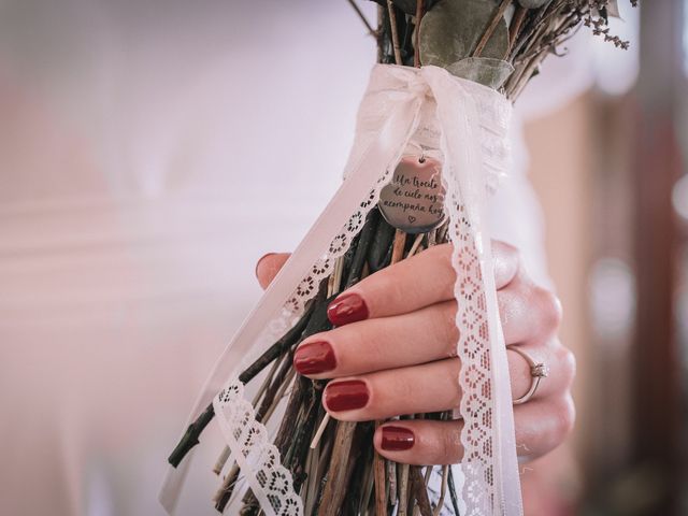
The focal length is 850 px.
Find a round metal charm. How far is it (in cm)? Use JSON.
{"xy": [414, 196], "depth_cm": 26.3}
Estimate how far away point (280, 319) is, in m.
0.272
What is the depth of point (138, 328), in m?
0.306
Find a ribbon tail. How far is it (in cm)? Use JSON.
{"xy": [307, 257], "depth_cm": 26.2}
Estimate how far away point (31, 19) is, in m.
0.301
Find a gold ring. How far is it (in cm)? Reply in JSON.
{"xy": [534, 374], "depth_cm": 27.7}
